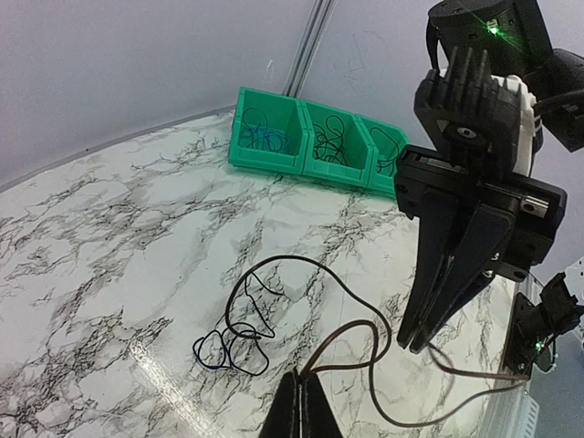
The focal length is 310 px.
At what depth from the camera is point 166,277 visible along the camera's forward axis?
0.331 m

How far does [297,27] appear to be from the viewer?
63.8 centimetres

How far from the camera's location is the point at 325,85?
29.18 inches

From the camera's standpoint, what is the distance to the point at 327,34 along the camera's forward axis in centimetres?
66.9

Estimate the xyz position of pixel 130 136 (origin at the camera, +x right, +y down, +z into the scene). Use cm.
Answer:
(-30.1, -16.0, 48.5)

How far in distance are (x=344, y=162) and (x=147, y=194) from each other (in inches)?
14.72

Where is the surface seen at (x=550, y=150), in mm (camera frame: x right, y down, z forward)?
(513, -152, 467)

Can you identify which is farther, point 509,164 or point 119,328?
point 119,328

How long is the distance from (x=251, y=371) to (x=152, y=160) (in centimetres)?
35.6

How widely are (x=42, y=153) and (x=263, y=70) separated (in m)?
0.509

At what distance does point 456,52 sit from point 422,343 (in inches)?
4.94

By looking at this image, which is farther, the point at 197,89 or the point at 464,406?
the point at 197,89

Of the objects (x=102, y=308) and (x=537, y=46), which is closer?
(x=537, y=46)

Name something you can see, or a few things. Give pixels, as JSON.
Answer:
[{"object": "brown-black cable", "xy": [366, 332]}]

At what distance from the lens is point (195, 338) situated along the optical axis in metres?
0.296

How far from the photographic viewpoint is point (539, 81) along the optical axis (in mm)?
140

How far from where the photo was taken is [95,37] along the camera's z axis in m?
0.322

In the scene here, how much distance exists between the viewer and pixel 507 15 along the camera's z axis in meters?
0.119
